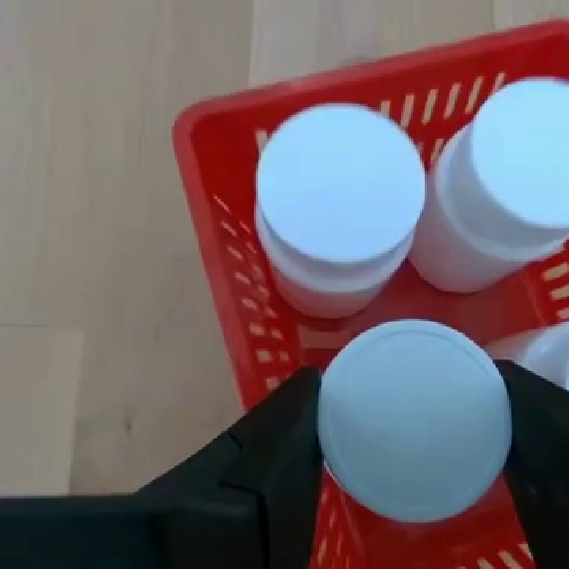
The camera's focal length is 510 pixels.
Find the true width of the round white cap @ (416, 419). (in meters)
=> 0.032 m
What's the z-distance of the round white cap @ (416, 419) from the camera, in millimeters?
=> 84 mm
